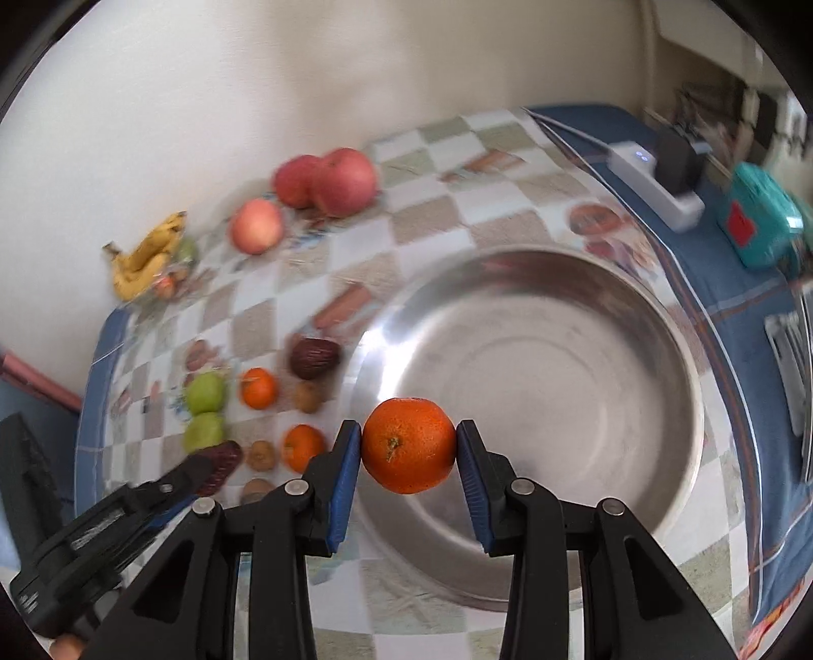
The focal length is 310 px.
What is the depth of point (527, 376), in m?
0.193
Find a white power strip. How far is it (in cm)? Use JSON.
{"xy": [630, 163], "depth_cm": 20.8}
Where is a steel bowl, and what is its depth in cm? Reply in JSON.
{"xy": [574, 374], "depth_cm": 18.2}
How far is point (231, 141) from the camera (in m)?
0.333
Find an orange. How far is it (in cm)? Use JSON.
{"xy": [407, 438], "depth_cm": 10.4}
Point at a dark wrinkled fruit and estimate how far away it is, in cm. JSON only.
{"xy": [314, 356], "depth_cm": 22.1}
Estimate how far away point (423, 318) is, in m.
0.218
